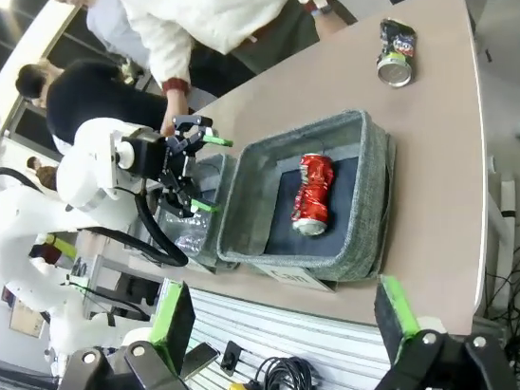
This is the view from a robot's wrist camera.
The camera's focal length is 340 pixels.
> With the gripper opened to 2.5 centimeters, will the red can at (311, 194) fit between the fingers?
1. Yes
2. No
2
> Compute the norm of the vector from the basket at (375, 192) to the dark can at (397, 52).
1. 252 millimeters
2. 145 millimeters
1
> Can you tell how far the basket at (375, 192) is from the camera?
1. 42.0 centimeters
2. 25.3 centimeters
1
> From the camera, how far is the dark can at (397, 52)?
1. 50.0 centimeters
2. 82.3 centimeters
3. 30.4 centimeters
1
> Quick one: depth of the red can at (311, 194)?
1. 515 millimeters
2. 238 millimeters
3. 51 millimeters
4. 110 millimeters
1
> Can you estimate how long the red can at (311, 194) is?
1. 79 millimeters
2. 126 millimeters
2
